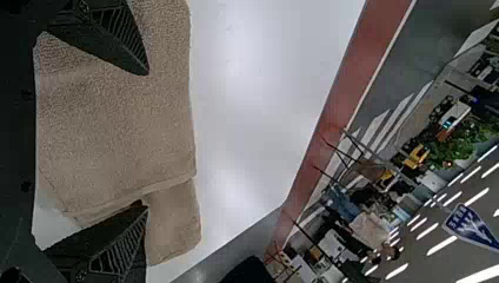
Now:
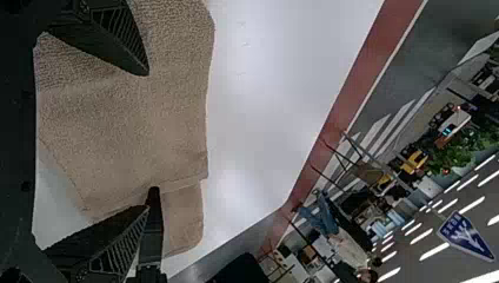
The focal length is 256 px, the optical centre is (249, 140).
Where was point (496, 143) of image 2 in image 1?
[497, 133]
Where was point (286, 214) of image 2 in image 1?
[290, 215]
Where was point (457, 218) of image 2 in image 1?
[462, 210]
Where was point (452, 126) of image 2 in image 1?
[452, 119]
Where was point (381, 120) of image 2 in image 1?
[381, 116]
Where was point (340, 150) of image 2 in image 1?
[341, 147]
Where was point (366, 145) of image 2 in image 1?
[367, 142]
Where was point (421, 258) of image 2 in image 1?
[429, 253]
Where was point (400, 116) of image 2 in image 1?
[399, 111]
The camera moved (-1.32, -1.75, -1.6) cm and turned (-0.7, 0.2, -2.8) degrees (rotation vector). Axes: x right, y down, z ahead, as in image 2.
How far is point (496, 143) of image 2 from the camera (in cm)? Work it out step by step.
Same point in image 1: (497, 133)
Lens distortion: small
Corrected for the turn = (497, 133) rotated by (0.7, -0.2, 2.8) degrees = (495, 142)
Shift in x = 495 − 496 = -1 px, too small to triangulate
Estimated depth ≈ 796.0 cm
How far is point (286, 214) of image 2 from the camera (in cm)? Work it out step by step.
Same point in image 1: (290, 215)
Lens distortion: small
Corrected for the turn = (290, 215) rotated by (0.7, -0.2, 2.8) degrees = (285, 213)
Shift in x = 285 − 286 = -1 px, too small to triangulate
Estimated depth ≈ 471.0 cm
